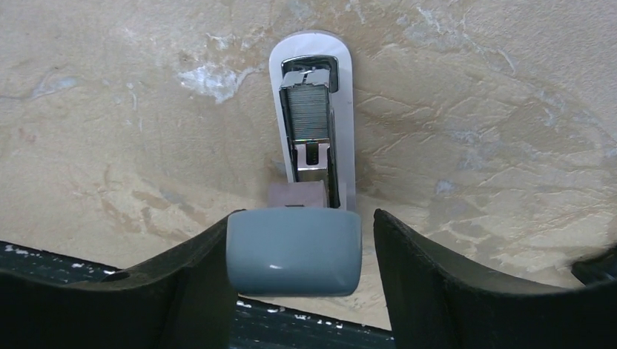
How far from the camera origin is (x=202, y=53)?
0.124 m

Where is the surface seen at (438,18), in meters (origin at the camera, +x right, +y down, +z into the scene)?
(0.045, -0.054, 0.110)

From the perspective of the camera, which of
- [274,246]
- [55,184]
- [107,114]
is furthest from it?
[55,184]

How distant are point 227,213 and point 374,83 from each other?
9.9 centimetres

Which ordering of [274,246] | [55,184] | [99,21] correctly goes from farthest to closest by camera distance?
[55,184] → [99,21] → [274,246]

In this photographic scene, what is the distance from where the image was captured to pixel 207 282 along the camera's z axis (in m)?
0.094

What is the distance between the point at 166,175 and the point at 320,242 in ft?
0.402

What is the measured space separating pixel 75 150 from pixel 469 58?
178 millimetres

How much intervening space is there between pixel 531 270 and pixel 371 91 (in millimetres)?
141

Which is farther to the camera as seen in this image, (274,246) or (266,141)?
(266,141)

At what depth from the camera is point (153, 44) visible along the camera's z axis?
0.403 feet

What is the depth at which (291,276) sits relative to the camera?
0.061 meters

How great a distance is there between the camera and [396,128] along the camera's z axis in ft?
0.441

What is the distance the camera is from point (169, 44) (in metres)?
0.123

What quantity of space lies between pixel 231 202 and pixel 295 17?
9.3cm

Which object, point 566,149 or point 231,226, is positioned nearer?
point 231,226

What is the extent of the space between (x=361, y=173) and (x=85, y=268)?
18.5cm

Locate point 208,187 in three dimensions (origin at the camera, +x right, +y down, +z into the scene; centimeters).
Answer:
(-5.0, 0.7, 16.1)

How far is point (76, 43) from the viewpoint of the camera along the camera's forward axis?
0.411 feet

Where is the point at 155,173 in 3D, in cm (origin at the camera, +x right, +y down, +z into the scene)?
(-7.5, -0.1, 15.9)

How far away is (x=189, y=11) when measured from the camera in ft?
0.378

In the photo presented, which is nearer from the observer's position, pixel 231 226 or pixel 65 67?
pixel 231 226

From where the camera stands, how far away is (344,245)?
0.061 meters
